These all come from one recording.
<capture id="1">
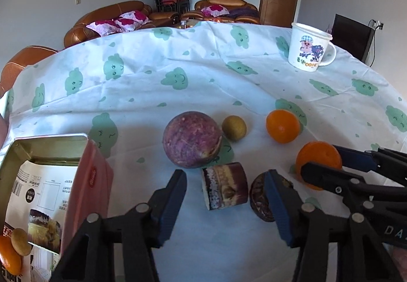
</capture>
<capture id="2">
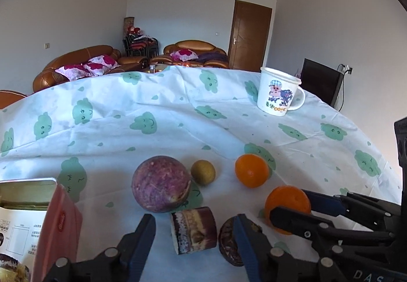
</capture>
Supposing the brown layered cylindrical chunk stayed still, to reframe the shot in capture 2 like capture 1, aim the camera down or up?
down

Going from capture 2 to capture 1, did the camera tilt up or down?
down

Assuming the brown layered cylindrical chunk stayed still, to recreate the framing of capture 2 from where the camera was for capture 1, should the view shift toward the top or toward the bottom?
toward the top

